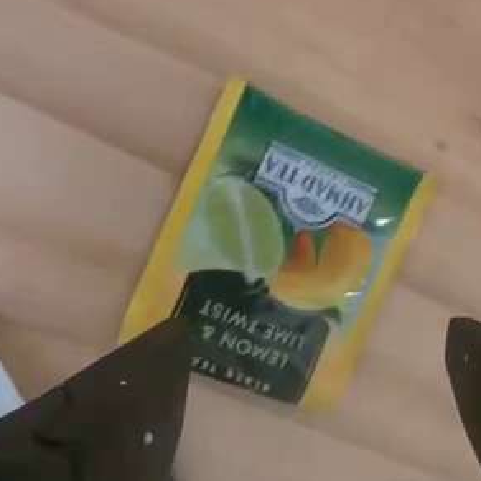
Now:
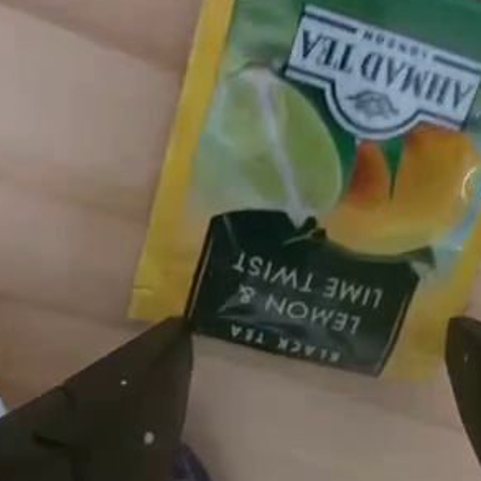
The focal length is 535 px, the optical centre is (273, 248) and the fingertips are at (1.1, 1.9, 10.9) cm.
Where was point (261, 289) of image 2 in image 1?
[219, 328]
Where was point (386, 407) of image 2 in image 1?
[301, 427]
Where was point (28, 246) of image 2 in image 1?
[50, 289]
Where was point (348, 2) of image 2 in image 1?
[297, 142]
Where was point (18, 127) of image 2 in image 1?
[53, 202]
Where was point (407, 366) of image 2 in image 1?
[317, 398]
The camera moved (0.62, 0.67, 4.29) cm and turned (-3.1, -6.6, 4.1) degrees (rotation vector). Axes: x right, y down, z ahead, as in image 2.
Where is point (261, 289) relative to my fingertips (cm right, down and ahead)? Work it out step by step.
Match in image 1: (219, 328)
Lens distortion: small
With the camera's turn undone = (219, 328) rotated by (3.1, 6.6, -4.1) degrees = (286, 300)
Parallax in x = 286 - 261 = 25 px
Pixels from centre = 286 - 273 = 13 px
Depth = (focal length · move right - pixels from centre · move ahead) / parallax = (535 · 0.62 - 13 · 4.29) / 25 = (331.7 - 55.77) / 25 = 275.93 / 25 = 11.0 cm
Right of the camera = (x - centre x) · depth / focal length = (261 - 273) · 11.0 / 535 = -0.2 cm
Down from the camera = (y - centre y) · depth / focal length = (289 - 248) · 11.0 / 535 = 0.8 cm
From the fingertips = (right, down, depth) - fingertips = (-0.2, 0.8, 11.0) - (1.1, 1.9, 10.9) = (-1.3, -1.1, 0.1) cm
If I closed now, would that point be between the fingertips? yes
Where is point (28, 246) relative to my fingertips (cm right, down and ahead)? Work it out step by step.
Match in image 1: (50, 289)
Lens distortion: small
With the camera's turn undone = (50, 289) rotated by (3.1, 6.6, -4.1) degrees = (122, 272)
Parallax in x = 122 - 28 = 94 px
Pixels from centre = 122 - 273 = -151 px
Depth = (focal length · move right - pixels from centre · move ahead) / parallax = (535 · 0.62 - (-151) · 4.29) / 94 = (331.7 - (-647.79)) / 94 = 979.49 / 94 = 10.4 cm
Right of the camera = (x - centre x) · depth / focal length = (28 - 273) · 10.4 / 535 = -4.8 cm
Down from the camera = (y - centre y) · depth / focal length = (246 - 248) · 10.4 / 535 = 0.0 cm
From the fingertips = (right, down, depth) - fingertips = (-4.8, 0.0, 10.4) - (1.1, 1.9, 10.9) = (-5.9, -1.9, -0.5) cm
If I closed now, would that point be between the fingertips? no
